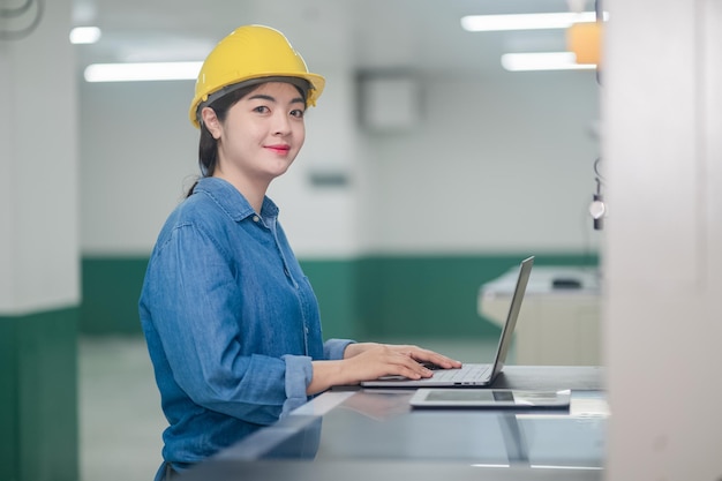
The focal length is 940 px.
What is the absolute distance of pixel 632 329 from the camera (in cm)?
92

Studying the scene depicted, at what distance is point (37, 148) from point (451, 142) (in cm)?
705

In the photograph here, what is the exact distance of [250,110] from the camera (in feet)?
6.38

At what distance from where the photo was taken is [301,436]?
4.41 ft

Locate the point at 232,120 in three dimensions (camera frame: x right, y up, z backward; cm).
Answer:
(-27, 25, -195)

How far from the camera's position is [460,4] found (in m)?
6.73

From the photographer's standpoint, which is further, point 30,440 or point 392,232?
point 392,232

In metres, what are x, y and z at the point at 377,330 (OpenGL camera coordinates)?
(0.19, -1.04, -10.91)

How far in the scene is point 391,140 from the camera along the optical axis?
10.8 metres

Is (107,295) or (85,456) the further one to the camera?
(107,295)

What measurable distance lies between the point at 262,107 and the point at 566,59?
7.44m

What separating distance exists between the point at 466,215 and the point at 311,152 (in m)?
2.19

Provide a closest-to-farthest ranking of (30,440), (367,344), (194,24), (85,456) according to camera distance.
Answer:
(367,344) → (30,440) → (85,456) → (194,24)

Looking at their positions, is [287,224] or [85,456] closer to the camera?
[85,456]

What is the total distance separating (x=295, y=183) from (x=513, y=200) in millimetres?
2620

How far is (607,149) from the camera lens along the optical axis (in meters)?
0.91

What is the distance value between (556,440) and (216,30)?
6.82 meters

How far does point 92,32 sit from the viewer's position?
7609mm

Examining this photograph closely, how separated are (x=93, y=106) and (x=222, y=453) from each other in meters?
10.2

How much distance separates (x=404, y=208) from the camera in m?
10.8

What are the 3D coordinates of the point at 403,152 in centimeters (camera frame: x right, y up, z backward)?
(48, 100, -1076)

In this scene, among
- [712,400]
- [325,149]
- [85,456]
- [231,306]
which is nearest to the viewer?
[712,400]

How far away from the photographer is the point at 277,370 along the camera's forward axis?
174cm
